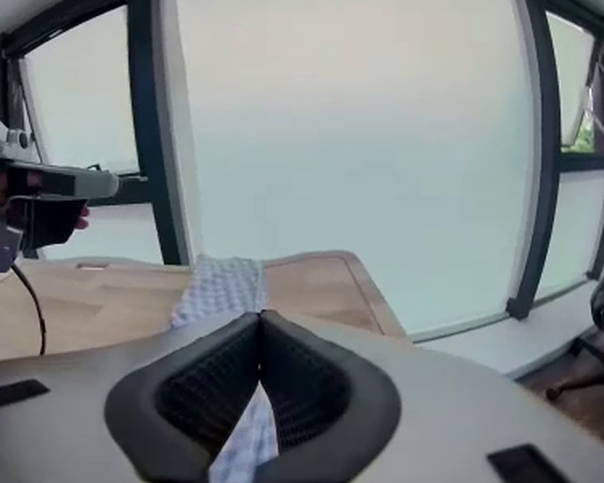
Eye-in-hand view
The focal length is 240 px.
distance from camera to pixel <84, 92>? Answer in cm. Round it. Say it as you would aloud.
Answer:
Sixty-seven centimetres
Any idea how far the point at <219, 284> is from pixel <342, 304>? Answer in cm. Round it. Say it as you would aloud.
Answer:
Twenty-four centimetres
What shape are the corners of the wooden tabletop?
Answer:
Rounded
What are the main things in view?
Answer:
Gripper, checkered cloth, wooden table, windows, part of another device, part of a chair
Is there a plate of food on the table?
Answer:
No
